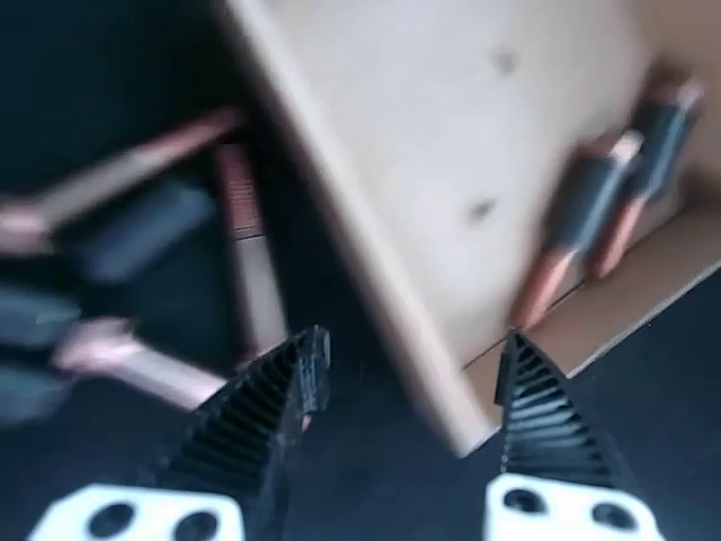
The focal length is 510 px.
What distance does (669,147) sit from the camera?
20.0 cm

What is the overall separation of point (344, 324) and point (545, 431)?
0.358ft

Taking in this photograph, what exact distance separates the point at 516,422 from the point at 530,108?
14.1 centimetres

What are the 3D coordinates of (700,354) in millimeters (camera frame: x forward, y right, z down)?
(247, 166, 44)

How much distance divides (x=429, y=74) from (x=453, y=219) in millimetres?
53

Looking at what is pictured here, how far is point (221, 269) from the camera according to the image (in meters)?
0.176

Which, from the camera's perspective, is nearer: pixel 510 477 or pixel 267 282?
pixel 510 477

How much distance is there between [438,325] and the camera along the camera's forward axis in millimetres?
199

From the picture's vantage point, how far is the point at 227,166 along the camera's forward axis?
16.9cm

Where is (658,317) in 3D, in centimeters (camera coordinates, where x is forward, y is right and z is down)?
(23.7, 14.0, 2.5)

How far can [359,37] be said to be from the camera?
174mm

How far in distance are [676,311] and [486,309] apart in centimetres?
10.4

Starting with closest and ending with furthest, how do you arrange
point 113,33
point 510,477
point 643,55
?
point 510,477 → point 113,33 → point 643,55

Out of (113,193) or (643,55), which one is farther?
(643,55)

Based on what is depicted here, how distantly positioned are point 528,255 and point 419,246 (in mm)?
48

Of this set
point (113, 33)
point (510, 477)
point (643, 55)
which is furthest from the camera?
point (643, 55)

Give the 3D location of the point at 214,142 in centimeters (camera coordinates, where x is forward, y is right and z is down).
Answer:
(16.7, -4.6, -3.9)

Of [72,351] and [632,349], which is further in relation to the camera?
[632,349]

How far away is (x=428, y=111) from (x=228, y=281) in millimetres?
94

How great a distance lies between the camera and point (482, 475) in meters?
0.218

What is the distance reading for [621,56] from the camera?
0.674 ft

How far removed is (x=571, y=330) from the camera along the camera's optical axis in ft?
0.647

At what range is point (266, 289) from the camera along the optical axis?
0.581 ft
